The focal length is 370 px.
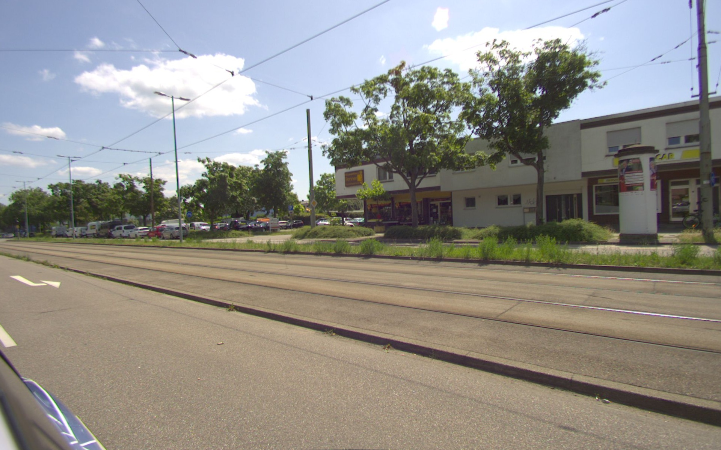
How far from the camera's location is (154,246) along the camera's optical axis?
1024 inches

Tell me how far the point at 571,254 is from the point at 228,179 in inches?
1469

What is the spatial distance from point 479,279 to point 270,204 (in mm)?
39344

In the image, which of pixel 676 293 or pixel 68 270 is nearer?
pixel 676 293

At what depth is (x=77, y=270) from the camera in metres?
13.9

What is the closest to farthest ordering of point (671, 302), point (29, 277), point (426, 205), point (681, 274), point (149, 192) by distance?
point (671, 302) < point (681, 274) < point (29, 277) < point (426, 205) < point (149, 192)

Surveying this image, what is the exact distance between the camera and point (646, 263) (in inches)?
327

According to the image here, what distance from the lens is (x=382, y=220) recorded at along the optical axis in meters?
36.0

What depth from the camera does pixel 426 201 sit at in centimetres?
3405

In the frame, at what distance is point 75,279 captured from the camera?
1151 cm

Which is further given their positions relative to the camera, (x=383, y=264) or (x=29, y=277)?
(x=29, y=277)

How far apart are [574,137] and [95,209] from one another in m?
75.2

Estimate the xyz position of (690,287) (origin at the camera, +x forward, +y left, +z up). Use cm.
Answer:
(633, -567, -106)

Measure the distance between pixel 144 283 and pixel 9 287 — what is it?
379cm

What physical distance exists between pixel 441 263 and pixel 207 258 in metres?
10.3

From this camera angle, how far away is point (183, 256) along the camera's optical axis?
59.6 feet

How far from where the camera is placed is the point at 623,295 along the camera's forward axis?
19.7ft

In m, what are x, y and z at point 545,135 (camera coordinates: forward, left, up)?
(18.74, -9.55, 4.30)

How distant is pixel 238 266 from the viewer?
12.7m

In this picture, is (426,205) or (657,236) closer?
(657,236)

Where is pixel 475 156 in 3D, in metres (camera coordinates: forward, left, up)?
(25.30, -8.16, 4.41)

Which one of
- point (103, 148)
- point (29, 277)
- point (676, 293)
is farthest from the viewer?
point (103, 148)

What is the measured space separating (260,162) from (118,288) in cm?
3664
